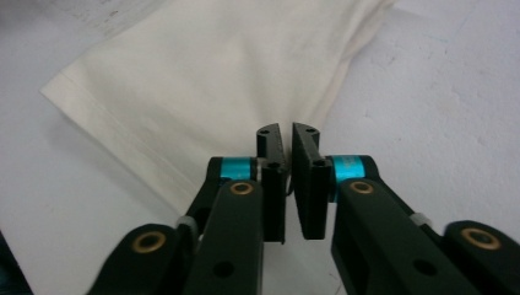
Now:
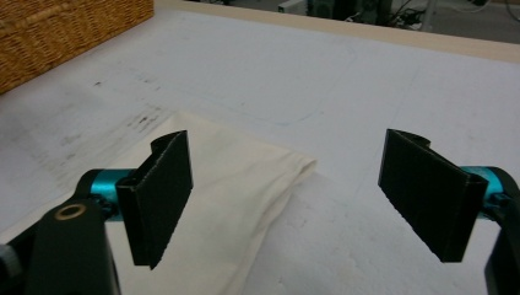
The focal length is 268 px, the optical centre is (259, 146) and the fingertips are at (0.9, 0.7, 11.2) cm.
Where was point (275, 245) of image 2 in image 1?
[358, 82]
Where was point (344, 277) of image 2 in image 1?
[444, 109]
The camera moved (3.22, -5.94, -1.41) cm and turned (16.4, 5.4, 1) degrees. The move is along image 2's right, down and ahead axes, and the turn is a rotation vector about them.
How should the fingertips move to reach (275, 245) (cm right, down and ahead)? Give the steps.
In image 1: (358, 82)
Lens distortion: small
With the camera's turn undone = (358, 82) rotated by (-16.4, -5.4, -1) degrees = (327, 159)
Disparity in y = 159 - 245 = -86 px
Pixels from centre = 159 - 146 = 13 px
Depth = (focal length · move down - pixels from centre · move ahead) / disparity = (268 · (-5.94) - 13 · (-1.41)) / (-86) = (-1591.92 - (-18.33)) / (-86) = -1573.59 / (-86) = 18.3 cm
Right of the camera = (x - centre x) · depth / focal length = (275 - 259) · 18.3 / 268 = 1.1 cm
Down from the camera = (y - centre y) · depth / focal length = (245 - 146) · 18.3 / 268 = 6.8 cm
Offset = (right, down, depth) - fingertips = (1.1, 6.8, 18.3) - (0.9, 0.7, 11.2) = (0.2, 6.1, 7.1) cm
Between the fingers? no
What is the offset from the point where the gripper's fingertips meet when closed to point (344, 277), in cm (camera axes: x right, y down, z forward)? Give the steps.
In image 1: (444, 109)
Lens distortion: small
With the camera's turn undone = (444, 109) rotated by (-16.4, -5.4, -1) degrees = (409, 183)
Disparity in y = 183 - 277 = -94 px
Pixels from centre = 183 - 146 = 37 px
Depth = (focal length · move down - pixels from centre · move ahead) / disparity = (268 · (-5.94) - 37 · (-1.41)) / (-94) = (-1591.92 - (-52.17)) / (-94) = -1539.75 / (-94) = 16.4 cm
Right of the camera = (x - centre x) · depth / focal length = (344 - 259) · 16.4 / 268 = 5.2 cm
Down from the camera = (y - centre y) · depth / focal length = (277 - 146) · 16.4 / 268 = 8.0 cm
Offset = (right, down, depth) - fingertips = (5.2, 8.0, 16.4) - (0.9, 0.7, 11.2) = (4.3, 7.3, 5.2) cm
Between the fingers? no
